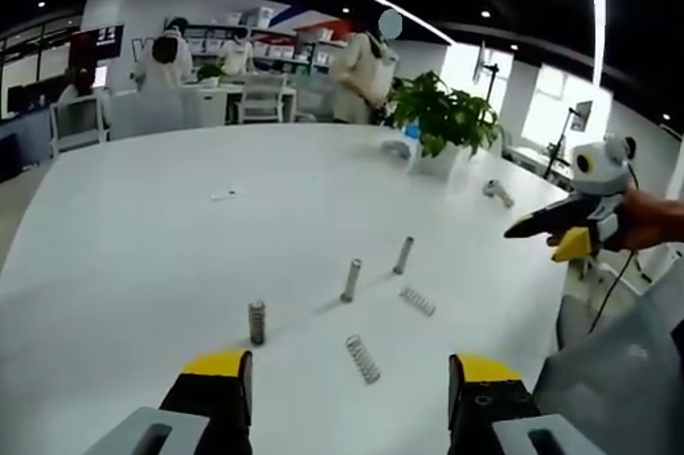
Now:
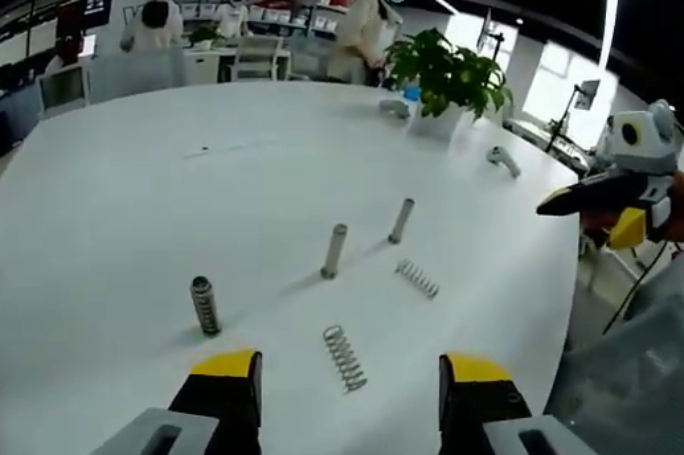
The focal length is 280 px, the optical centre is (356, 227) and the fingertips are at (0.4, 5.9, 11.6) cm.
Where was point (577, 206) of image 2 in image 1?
[541, 228]
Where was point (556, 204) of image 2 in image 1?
[522, 228]
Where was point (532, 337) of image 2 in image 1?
[518, 344]
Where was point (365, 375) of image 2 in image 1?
[379, 370]
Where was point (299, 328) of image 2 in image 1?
[324, 342]
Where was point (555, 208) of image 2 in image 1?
[521, 231]
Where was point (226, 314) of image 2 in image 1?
[270, 328]
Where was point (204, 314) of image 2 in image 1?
[256, 327]
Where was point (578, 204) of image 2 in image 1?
[542, 226]
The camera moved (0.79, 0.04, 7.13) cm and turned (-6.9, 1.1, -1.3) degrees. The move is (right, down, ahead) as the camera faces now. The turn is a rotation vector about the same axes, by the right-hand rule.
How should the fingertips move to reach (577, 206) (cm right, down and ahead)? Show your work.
Match in image 1: (541, 228)
Lens distortion: too large to triangulate
Depth by eye ≈ 22.7 cm
Right of the camera ≈ 23.5 cm
Down from the camera ≈ -2.2 cm
From the fingertips = (right, down, depth) − fingertips = (23.5, -2.2, 22.7) − (0.4, 5.9, 11.6) = (23.1, -8.1, 11.1) cm
Between the fingers? no
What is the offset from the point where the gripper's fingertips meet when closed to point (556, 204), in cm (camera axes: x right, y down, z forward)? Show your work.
Match in image 1: (522, 228)
Lens distortion: too large to triangulate
Depth by eye ≈ 23.8 cm
Right of the camera ≈ 21.0 cm
Down from the camera ≈ -2.5 cm
From the fingertips = (right, down, depth) − fingertips = (21.0, -2.5, 23.8) − (0.4, 5.9, 11.6) = (20.6, -8.4, 12.2) cm
Between the fingers? no
